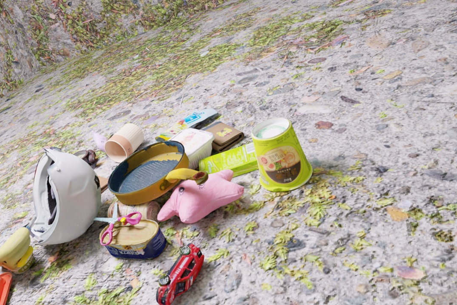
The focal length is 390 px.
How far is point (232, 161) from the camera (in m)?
0.92
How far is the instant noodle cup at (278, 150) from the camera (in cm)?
80.2
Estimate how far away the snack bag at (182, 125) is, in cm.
120.1
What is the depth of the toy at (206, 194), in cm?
81.5
